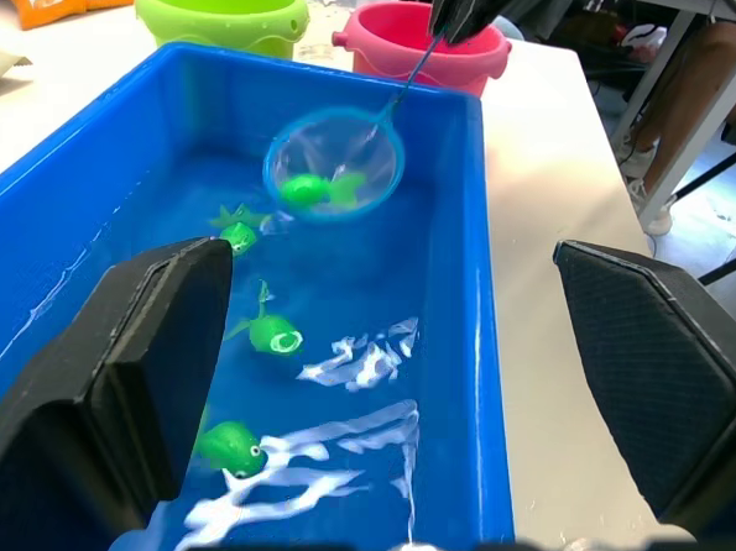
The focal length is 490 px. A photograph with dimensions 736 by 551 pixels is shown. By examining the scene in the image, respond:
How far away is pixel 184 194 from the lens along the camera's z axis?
28.8 centimetres

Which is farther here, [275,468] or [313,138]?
[313,138]

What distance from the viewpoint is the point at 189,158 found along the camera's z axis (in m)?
0.311

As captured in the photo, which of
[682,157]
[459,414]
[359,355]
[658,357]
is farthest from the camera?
[682,157]

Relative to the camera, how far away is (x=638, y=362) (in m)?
0.072

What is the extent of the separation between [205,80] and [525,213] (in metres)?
0.235

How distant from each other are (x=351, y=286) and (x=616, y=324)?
174 millimetres

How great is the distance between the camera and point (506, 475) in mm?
127

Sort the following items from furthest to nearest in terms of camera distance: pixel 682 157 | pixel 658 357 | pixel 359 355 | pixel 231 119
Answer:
pixel 682 157 → pixel 231 119 → pixel 359 355 → pixel 658 357

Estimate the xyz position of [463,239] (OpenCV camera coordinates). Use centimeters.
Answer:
(3.8, -1.5, 19.5)

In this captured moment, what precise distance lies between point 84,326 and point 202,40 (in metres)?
0.291

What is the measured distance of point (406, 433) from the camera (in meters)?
0.193

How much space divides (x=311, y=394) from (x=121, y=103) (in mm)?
171

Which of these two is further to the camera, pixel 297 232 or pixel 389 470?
pixel 297 232

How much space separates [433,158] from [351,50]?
0.094 metres

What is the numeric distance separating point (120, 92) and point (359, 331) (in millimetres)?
166

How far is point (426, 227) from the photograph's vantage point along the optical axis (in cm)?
28.6

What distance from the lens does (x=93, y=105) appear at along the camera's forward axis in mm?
225

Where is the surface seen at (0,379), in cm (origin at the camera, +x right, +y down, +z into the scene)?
(-14.5, 4.1, 18.8)

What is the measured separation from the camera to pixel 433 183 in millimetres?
305

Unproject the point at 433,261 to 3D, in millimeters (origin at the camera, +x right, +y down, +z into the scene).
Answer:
(35, -8, 259)

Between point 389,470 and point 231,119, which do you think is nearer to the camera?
point 389,470

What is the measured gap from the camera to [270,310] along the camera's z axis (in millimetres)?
227
